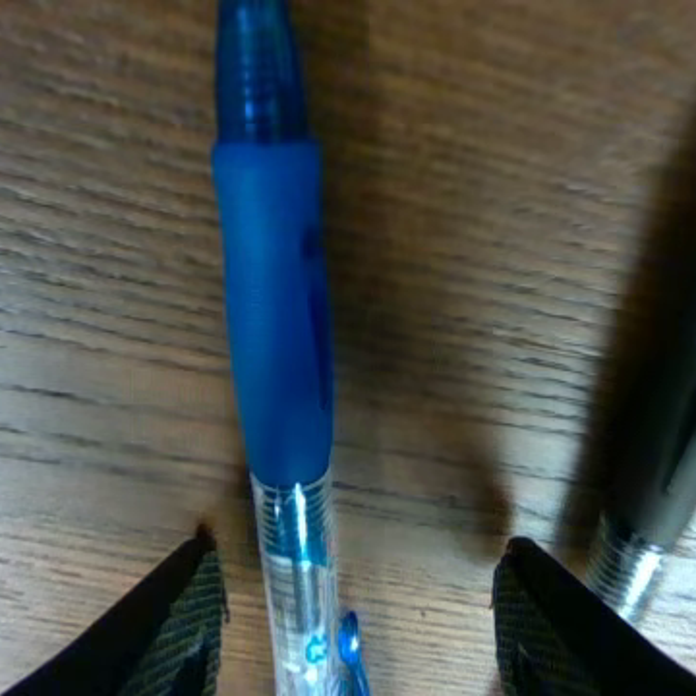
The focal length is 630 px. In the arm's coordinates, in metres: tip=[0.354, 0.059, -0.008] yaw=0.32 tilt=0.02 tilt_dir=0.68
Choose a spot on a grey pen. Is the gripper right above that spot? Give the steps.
Grey pen: at (685, 414)
Going straight down, the gripper lands at: (365, 560)
Error right in the picture ≈ 0.038 m
Error up in the picture ≈ 0.033 m
Picture right, in the arm's axes = (cos(yaw), sin(yaw)) = (cos(0.32), sin(0.32)) = (0.949, 0.315)
Picture up, in the arm's axes = (-sin(yaw), cos(yaw)) = (-0.315, 0.949)
Move = error right · picture right + error up · picture up = 0.038 · (0.949, 0.315) + 0.033 · (-0.315, 0.949) = (0.026, 0.043) m
Target = tip + move = (0.354, 0.059) + (0.026, 0.043) = (0.380, 0.102) m
Distance to move = √(0.026² + 0.043²) = 0.050 m
Lined up (within 0.02 m)? 0.050 ≥ 0.02, so no
